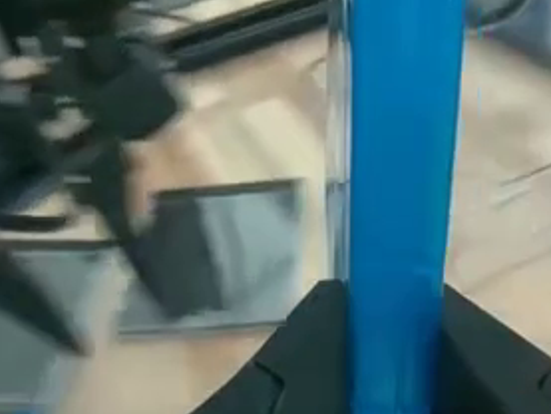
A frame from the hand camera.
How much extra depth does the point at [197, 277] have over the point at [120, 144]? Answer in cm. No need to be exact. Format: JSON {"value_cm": 15}
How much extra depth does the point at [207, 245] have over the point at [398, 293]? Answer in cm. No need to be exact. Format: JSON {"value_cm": 40}
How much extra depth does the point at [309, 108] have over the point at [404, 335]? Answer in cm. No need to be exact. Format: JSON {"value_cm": 52}
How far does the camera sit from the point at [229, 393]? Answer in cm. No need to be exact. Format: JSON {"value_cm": 7}
